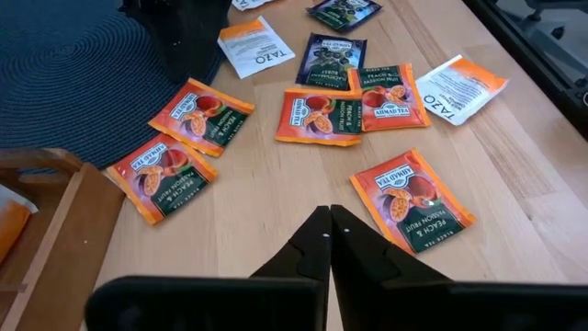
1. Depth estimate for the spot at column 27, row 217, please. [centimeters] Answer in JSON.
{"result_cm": 22.1}
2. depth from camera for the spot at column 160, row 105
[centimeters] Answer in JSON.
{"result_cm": 29.2}
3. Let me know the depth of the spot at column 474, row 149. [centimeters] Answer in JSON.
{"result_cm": 25.6}
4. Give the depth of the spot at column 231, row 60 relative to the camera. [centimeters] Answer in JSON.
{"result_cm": 32.4}
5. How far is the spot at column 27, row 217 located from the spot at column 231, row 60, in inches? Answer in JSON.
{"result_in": 9.0}
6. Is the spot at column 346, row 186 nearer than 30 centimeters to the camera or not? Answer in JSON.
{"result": true}
